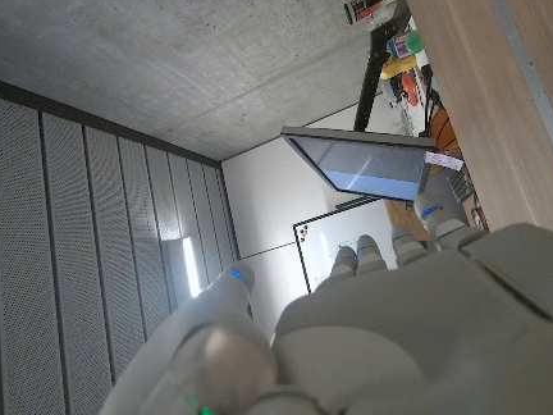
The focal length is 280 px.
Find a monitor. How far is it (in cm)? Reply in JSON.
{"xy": [370, 164], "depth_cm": 79.7}
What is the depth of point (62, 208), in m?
1.332
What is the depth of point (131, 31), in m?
1.178
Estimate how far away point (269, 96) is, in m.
1.917
